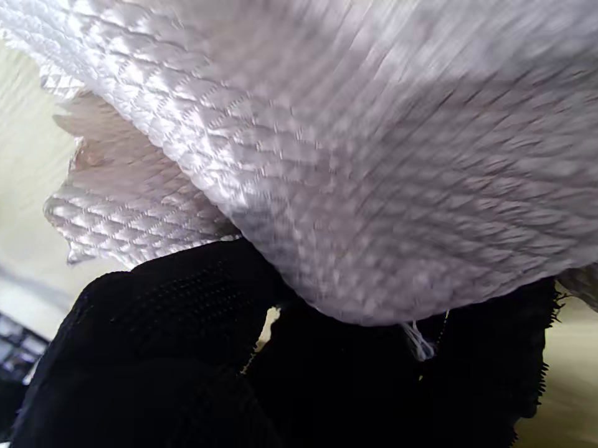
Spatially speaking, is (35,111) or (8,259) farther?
(8,259)

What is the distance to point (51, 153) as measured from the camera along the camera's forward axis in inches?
5.48

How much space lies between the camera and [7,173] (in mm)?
169

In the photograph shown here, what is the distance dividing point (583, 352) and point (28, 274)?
0.432 meters

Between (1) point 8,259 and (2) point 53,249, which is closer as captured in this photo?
(2) point 53,249

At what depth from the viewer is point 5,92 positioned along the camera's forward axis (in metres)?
0.118

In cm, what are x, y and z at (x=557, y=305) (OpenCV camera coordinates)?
(7.6, 2.4, 10.8)

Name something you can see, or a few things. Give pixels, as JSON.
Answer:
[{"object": "quilted cloth", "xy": [348, 156]}]

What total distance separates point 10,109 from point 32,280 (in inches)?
11.77

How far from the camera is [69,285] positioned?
300 mm

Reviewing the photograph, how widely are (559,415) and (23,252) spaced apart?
37.8 centimetres

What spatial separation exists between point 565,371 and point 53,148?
218 mm

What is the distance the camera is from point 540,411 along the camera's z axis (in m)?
0.161

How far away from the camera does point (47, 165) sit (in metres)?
0.148

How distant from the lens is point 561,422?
16.2 centimetres

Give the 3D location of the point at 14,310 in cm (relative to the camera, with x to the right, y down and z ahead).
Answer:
(-51.2, 15.6, 55.6)

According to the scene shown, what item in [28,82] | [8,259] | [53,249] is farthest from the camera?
[8,259]

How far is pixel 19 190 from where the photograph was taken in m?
0.179
